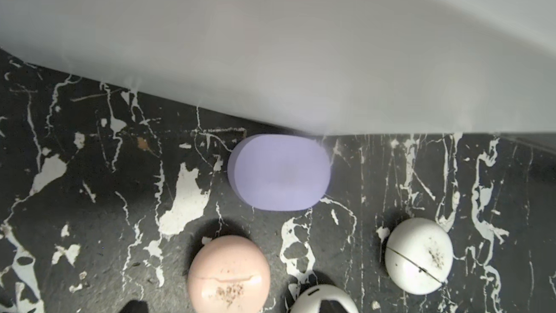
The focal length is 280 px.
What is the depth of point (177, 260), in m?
0.173
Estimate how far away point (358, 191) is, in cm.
20.3
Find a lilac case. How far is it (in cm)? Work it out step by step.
Pixel: (277, 165)
Edges: (227, 172), (329, 172)
Apparent size = 329 - 227 = 102 px
Actual size ≈ 6.1 cm
Distance from the camera = focal length × actual size / apparent size = 280 × 6.1 / 102 = 16.7 cm
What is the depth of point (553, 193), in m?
0.258
